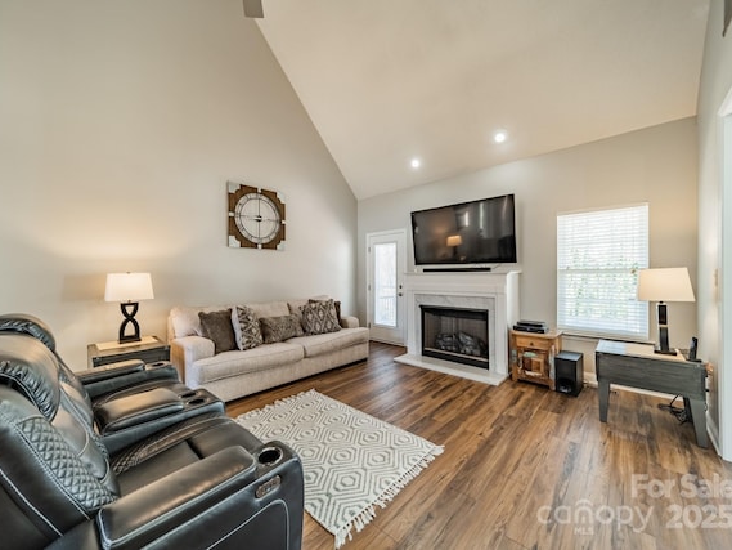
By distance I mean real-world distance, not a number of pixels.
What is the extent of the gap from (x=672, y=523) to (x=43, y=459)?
8.61 feet

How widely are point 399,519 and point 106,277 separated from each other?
3.35 metres

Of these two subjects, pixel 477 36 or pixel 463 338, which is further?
pixel 463 338

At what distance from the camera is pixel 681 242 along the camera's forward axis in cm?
307

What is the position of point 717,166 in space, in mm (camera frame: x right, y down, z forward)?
(2378, -736, 2221)

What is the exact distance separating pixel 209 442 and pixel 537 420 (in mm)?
2551

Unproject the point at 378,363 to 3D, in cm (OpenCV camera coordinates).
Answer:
(16, 122, 425)

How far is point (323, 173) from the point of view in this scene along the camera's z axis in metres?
5.13

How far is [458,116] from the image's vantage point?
3.82m

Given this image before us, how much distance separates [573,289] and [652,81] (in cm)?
205

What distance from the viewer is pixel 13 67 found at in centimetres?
249

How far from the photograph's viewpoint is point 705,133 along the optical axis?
261cm

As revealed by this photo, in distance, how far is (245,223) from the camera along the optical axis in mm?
4079

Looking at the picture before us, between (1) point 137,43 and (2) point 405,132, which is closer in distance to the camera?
(1) point 137,43

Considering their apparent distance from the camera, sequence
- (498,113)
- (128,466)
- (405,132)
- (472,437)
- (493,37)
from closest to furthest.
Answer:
(128,466) < (472,437) < (493,37) < (498,113) < (405,132)

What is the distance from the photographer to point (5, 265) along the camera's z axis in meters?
2.49

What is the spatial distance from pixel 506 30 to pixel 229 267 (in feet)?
12.7

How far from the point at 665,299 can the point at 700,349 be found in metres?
0.84

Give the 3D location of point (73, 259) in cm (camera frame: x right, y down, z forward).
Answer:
(-279, -15, 282)

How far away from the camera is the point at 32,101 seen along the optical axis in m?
2.58

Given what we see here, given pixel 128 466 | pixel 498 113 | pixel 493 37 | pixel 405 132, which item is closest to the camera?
pixel 128 466

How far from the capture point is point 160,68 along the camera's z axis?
3256 mm

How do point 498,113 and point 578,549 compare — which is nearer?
point 578,549
